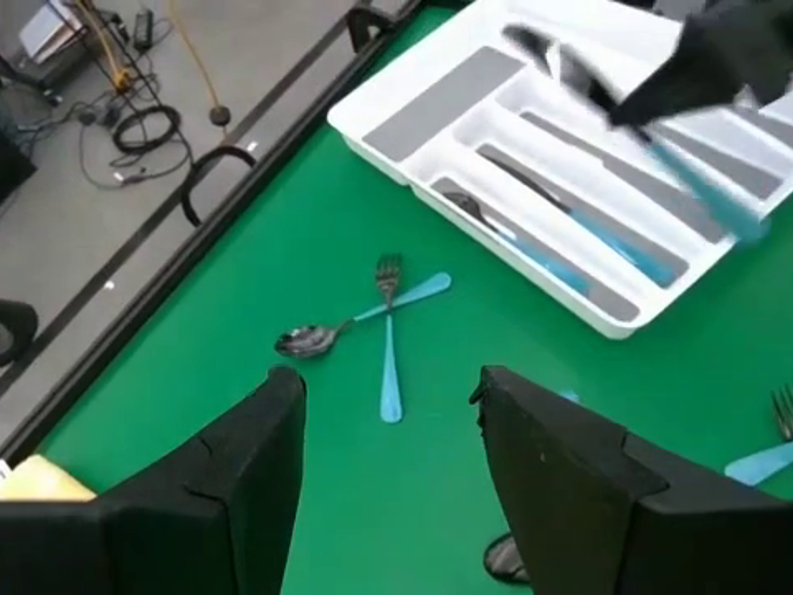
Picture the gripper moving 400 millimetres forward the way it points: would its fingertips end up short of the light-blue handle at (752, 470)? no
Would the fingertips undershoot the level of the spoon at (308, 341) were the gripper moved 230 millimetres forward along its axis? yes
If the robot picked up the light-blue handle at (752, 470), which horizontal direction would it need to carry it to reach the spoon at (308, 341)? left
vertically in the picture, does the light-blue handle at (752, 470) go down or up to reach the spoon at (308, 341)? up
